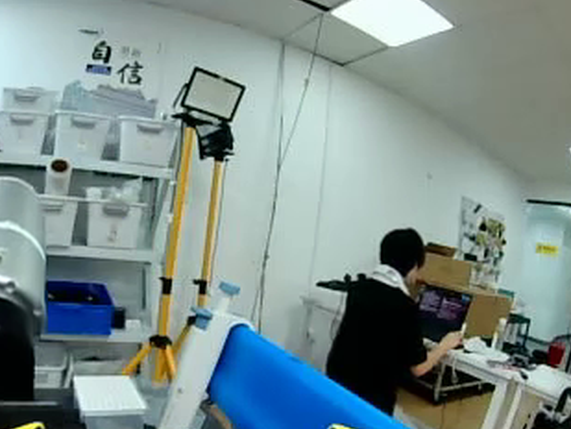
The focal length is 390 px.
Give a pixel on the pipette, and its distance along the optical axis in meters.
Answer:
(176, 405), 0.291 meters

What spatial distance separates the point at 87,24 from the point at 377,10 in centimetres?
182.0

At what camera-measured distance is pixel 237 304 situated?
2.62 m

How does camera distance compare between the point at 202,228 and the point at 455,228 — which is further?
the point at 455,228

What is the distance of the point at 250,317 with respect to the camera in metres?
2.67

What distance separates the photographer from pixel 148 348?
1.68 metres

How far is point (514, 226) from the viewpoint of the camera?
15.966ft

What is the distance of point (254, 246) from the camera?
2.69m

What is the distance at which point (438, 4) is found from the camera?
2.02 meters

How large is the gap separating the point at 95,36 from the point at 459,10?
226.7cm

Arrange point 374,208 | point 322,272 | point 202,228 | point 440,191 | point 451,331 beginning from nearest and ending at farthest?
point 451,331
point 202,228
point 322,272
point 374,208
point 440,191

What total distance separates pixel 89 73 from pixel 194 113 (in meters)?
0.95

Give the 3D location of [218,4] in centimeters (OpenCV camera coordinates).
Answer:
(-35.4, -144.9, 237.3)

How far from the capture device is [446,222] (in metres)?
3.90

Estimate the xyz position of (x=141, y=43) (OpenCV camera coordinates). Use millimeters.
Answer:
(-864, -1173, 2293)

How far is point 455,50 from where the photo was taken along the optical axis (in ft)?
8.37

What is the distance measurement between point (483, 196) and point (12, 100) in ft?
15.28

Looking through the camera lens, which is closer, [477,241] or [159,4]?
[159,4]
